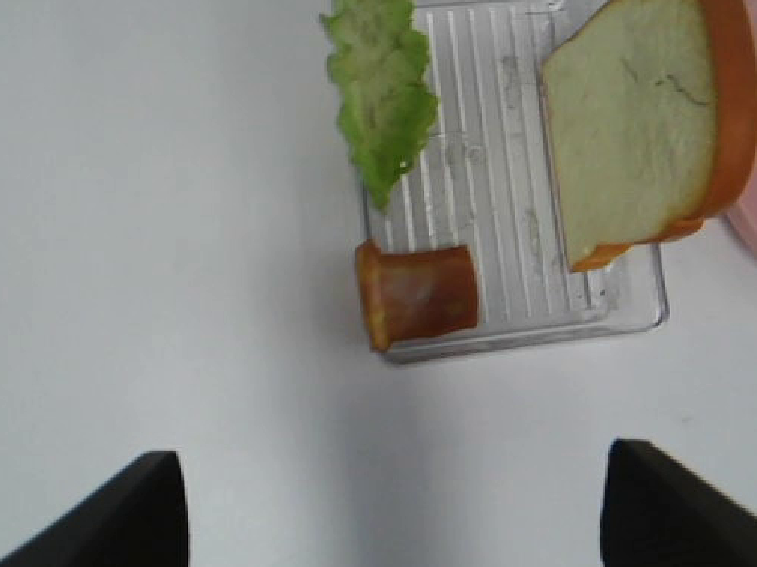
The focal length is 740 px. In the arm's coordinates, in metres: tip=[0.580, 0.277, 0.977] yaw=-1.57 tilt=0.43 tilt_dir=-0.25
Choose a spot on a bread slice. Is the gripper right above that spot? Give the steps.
Bread slice: at (652, 87)
Where the gripper would land: (321, 393)
Error right in the image ≈ 0.120 m
Error up in the image ≈ 0.126 m
Image right, in the arm's axes = (cos(yaw), sin(yaw)) = (cos(-1.57), sin(-1.57)) = (0.001, -1.000)
Image up, in the arm's axes = (-sin(yaw), cos(yaw)) = (1.000, 0.001)
Move = error right × image right + error up × image up = 0.120 × (0.001, -1.000) + 0.126 × (1.000, 0.001) = (0.126, -0.120) m
New position = tip + move = (0.580, 0.277) + (0.126, -0.120) = (0.706, 0.157) m
Length of the move = √(0.126² + (-0.120)²) = 0.174 m
Lined up (within 0.02 m)? 0.174 ≥ 0.02, so no
